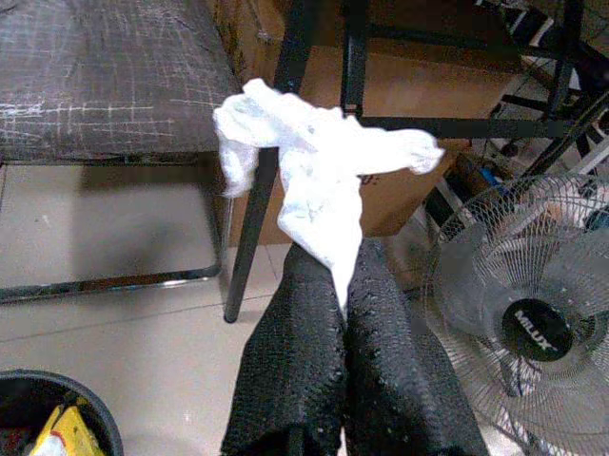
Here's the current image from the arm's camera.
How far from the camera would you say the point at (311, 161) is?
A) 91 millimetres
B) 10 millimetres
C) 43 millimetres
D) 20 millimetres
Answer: A
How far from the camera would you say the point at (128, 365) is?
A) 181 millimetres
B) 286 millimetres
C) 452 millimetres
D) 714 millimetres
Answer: D
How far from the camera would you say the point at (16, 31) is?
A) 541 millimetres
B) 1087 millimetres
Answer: A
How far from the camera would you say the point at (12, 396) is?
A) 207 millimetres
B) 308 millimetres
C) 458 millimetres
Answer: C
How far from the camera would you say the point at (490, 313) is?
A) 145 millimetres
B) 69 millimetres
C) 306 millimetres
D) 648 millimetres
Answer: D
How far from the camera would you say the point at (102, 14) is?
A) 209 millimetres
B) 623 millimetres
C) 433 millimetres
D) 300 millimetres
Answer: B
